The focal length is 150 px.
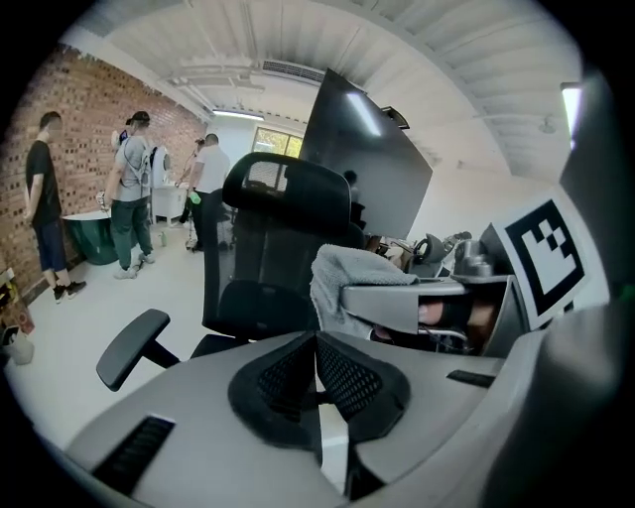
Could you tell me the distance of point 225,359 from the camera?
58 millimetres

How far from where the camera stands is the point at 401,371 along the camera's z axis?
1.93 inches

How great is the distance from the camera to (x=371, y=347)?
0.248ft

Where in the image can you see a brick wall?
(74,130)

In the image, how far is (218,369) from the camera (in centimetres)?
4.9

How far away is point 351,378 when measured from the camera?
63mm

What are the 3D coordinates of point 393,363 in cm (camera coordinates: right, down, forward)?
(3.5, 5.2, 5.6)

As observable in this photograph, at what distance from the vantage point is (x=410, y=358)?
2.26 inches

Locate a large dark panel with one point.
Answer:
(367, 160)

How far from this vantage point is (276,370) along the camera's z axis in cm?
6.1

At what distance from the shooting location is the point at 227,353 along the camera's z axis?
6.4 centimetres

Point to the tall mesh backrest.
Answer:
[282, 233]

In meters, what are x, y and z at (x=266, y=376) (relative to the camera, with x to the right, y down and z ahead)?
(-0.023, 0.056, 0.054)
